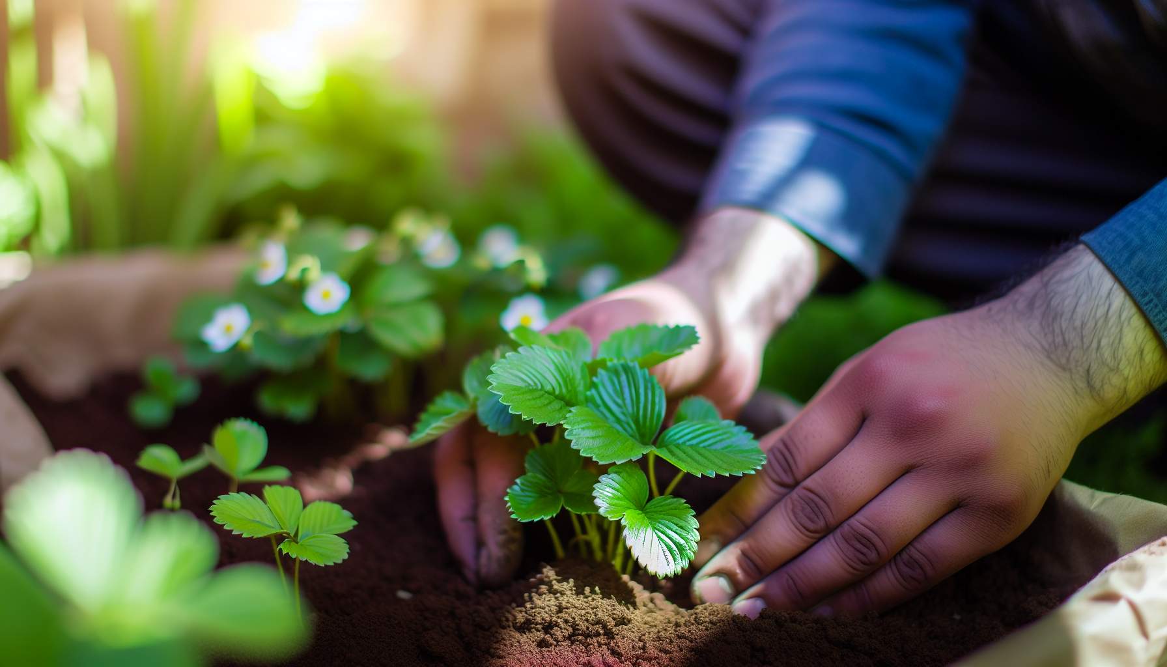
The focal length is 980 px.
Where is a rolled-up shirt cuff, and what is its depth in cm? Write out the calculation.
Position in the image: (813, 186)
Opposite edges: (723, 148), (897, 221)
Span in pixels = √((897 − 723)² + (221 − 148)²) = 189 px
Actual span ≈ 10.4 cm
Depth = focal length × actual span / span in pixels = 980 × 10.4 / 189 = 53.9 cm
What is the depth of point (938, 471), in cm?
38.7
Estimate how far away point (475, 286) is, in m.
0.620
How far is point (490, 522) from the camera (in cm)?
42.6
